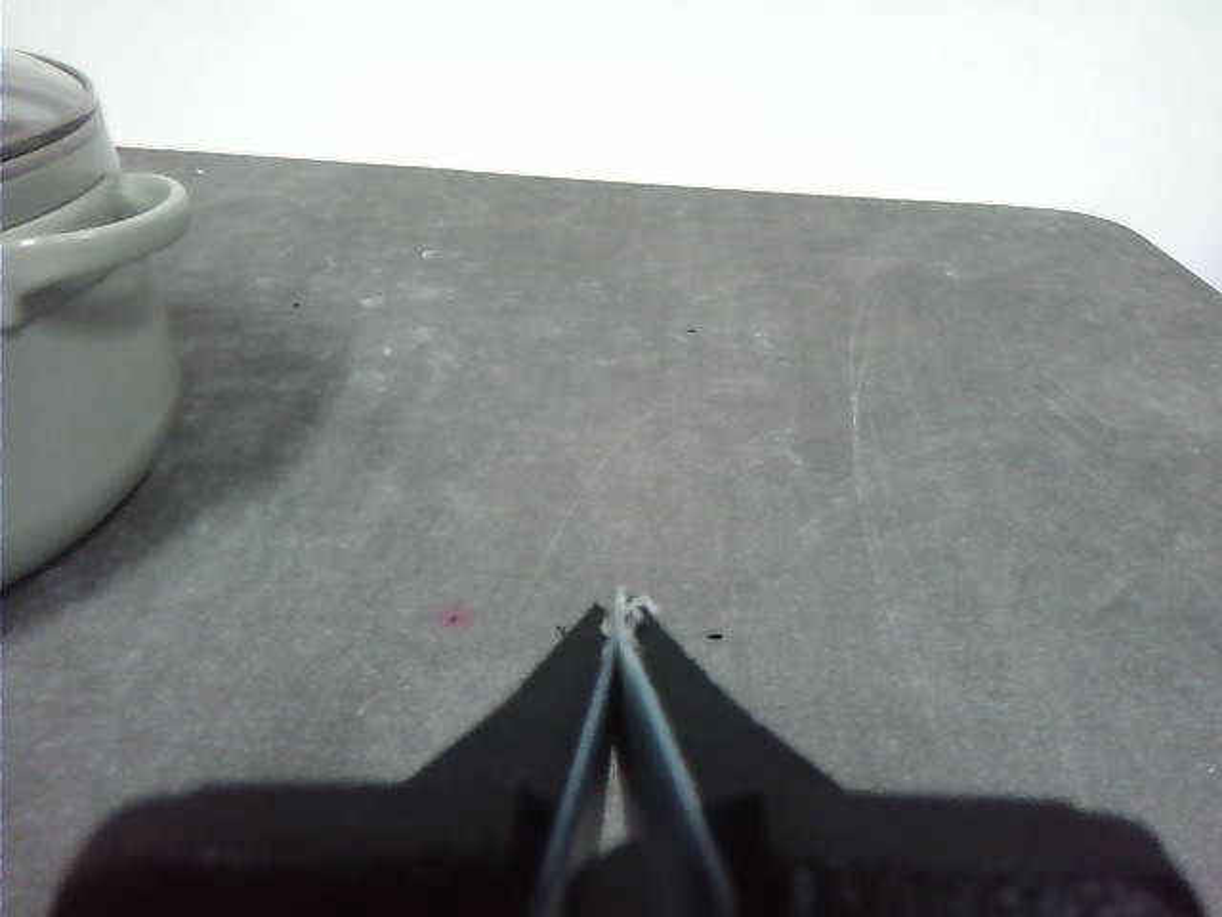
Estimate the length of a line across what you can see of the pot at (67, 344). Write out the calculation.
True size ≈ 15.0 cm
Edges: (94, 88), (94, 526)
Apparent size = 526 - 88 = 438 px
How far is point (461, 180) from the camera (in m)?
0.703
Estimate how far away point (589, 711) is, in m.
0.094
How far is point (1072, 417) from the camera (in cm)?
43.5
